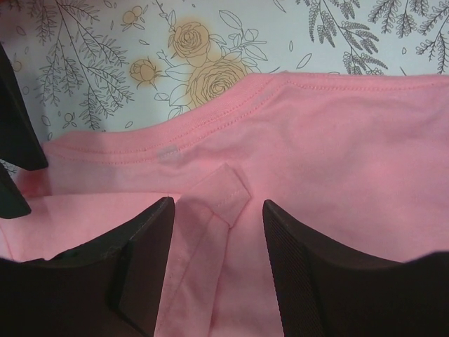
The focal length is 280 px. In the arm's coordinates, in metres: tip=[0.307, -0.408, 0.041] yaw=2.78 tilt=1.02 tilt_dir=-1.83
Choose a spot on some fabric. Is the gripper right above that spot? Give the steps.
Fabric: at (346, 151)
Spot straight below the gripper: (220, 204)
Error right in the picture ≈ 0.072 m
Error up in the picture ≈ 0.029 m
Picture right, in the arm's axes = (cos(yaw), sin(yaw)) = (cos(2.78), sin(2.78)) = (-0.935, 0.354)
Picture up, in the arm's axes = (-sin(yaw), cos(yaw)) = (-0.354, -0.935)
Move = error right × picture right + error up × picture up = 0.072 × (-0.935, 0.354) + 0.029 × (-0.354, -0.935) = (-0.078, -0.002) m
Target = tip + move = (0.307, -0.408) + (-0.078, -0.002) = (0.229, -0.410) m
Distance to move = √((-0.078)² + (-0.002)²) = 0.078 m
Lined up (within 0.02 m)? 0.078 ≥ 0.02, so no
